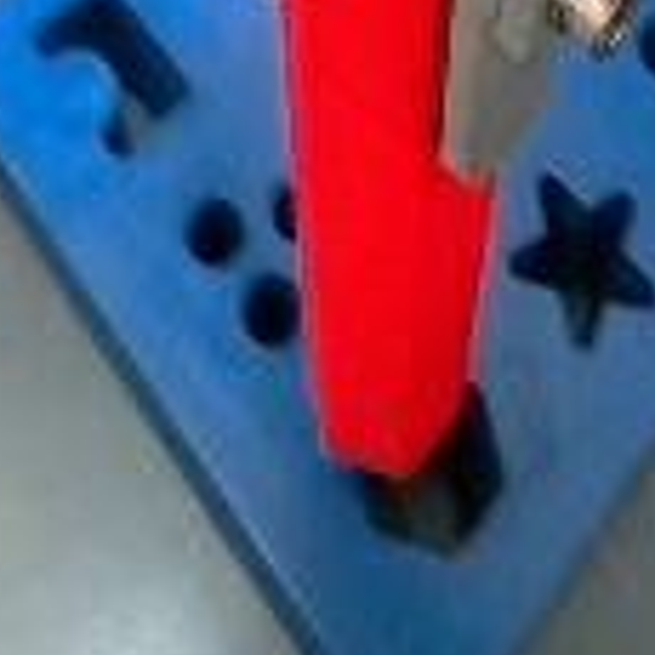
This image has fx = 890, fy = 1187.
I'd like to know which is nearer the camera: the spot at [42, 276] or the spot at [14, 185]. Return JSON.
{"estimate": "spot at [14, 185]"}
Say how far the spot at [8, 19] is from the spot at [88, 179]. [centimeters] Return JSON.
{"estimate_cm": 5.7}
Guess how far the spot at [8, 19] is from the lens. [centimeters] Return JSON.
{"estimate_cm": 29.3}
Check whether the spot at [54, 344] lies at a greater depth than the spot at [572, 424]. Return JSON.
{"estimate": true}
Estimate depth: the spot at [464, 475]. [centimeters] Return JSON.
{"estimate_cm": 28.5}
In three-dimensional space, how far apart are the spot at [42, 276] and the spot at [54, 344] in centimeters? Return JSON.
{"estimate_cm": 2.1}
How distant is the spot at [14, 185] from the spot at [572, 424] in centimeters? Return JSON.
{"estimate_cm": 17.7}
